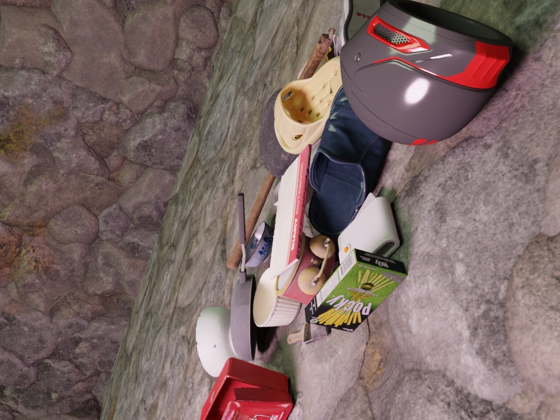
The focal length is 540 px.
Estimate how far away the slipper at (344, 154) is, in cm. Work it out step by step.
Edge pixels: (342, 88), (335, 239)
Actual size across the view ≈ 24.2 cm
Size in the image = sqrt((342 - 335)^2 + (239 - 88)^2) = 151 px
Depth = focal length * actual size / size in the image = 540 * 24.2 / 151 = 86.5 cm
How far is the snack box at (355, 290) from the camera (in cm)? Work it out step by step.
Edge pixels: (307, 322), (402, 262)
Actual size across the view ≈ 16.2 cm
Size in the image = sqrt((402 - 307)^2 + (322 - 262)^2) = 112 px
Depth = focal length * actual size / size in the image = 540 * 16.2 / 112 = 78.1 cm
